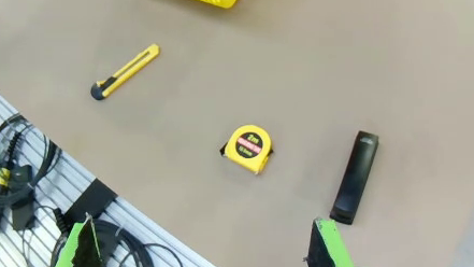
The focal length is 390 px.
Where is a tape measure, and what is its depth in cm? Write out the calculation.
Location: (249, 146)
Opposite edges: (231, 135), (268, 156)
Apparent size = √((268 − 231)² + (156 − 135)²) = 43 px
Actual size ≈ 6.0 cm
Depth = focal length × actual size / apparent size = 390 × 6.0 / 43 = 54.4 cm
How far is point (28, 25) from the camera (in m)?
0.83
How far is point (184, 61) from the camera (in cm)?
65.0
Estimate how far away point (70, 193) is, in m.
0.80
